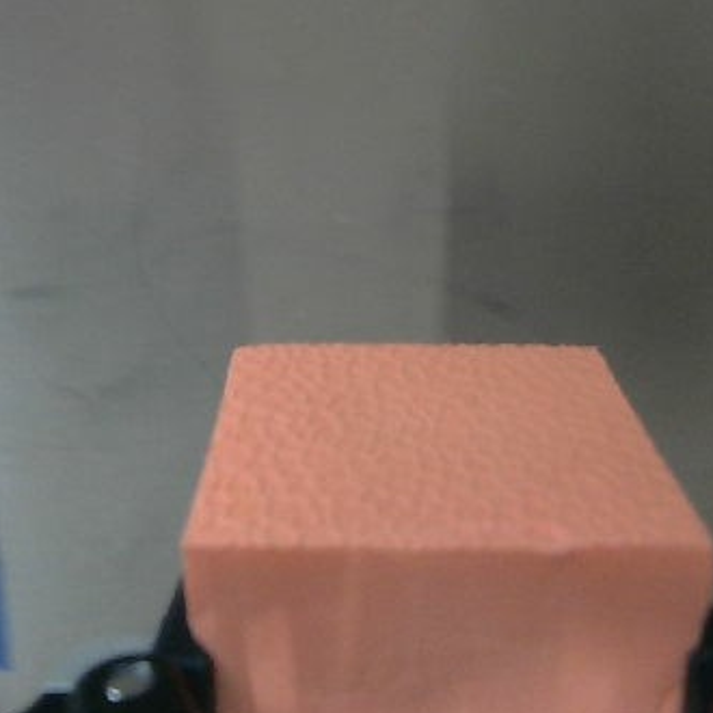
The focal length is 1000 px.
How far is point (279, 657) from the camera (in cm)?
10.9
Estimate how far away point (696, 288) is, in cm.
24.5
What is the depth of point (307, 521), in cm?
11.1
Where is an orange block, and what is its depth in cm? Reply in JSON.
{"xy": [441, 534], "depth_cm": 10.9}
